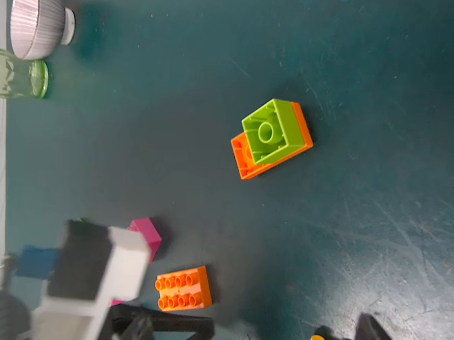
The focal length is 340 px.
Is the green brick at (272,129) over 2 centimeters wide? yes
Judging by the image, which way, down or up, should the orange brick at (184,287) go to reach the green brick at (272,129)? up
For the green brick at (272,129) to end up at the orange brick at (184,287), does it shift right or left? left
